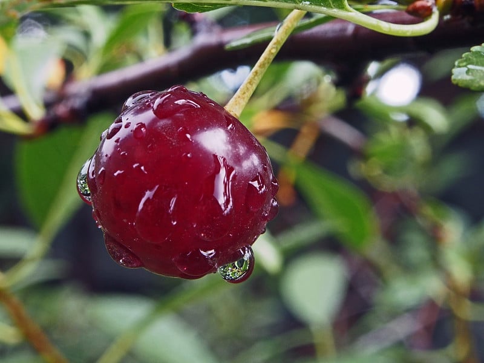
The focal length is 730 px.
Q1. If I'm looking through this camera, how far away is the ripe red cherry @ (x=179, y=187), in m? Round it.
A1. I'd estimate 0.07 meters.

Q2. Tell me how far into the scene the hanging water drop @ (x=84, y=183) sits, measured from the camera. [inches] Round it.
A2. I'd say 3 inches.

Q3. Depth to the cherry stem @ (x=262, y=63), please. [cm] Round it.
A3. Somewhere near 7 centimeters.

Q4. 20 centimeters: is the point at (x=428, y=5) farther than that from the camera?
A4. nope

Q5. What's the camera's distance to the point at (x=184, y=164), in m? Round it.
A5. Close to 0.07 meters.

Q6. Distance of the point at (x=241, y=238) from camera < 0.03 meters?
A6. nope

